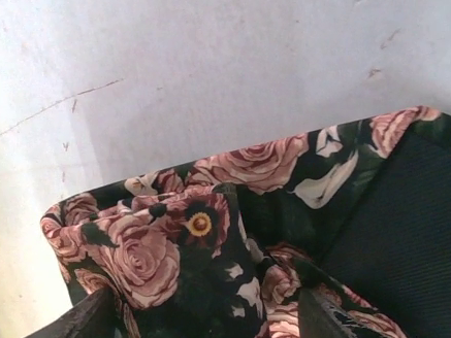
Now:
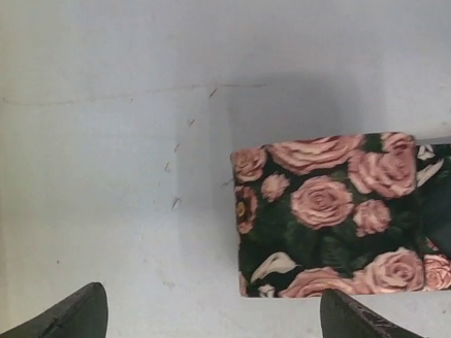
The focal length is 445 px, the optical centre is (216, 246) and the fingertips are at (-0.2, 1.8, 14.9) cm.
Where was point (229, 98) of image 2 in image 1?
[89, 107]
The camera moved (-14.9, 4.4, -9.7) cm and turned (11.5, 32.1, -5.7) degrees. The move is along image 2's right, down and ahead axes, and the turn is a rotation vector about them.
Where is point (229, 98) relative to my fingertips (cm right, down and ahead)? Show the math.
Same point in image 1: (89, 107)
Lens distortion: small
Corrected for the turn = (89, 107) rotated by (-11.5, -32.1, 5.7) degrees = (-239, 136)
Shift in x = -239 − 229 = -468 px
Pixels from centre = -239 − 216 = -455 px
Depth = (focal length × move right − pixels from centre × move ahead) ÷ shift = (445 × (-14.9) − (-455) × (-9.7)) ÷ (-468) = (-6630.5 − 4413.5) ÷ (-468) = -11044 ÷ (-468) = 23.6 cm
Right of the camera = (x − centre x) × depth ÷ focal length = (229 − 216) × 23.6 ÷ 445 = 0.7 cm
Down from the camera = (y − centre y) × depth ÷ focal length = (98 − 246) × 23.6 ÷ 445 = -7.8 cm
Offset = (right, down, depth) − fingertips = (0.7, -7.8, 23.6) − (-0.2, 1.8, 14.9) = (0.9, -9.6, 8.7) cm
Between the fingers? no
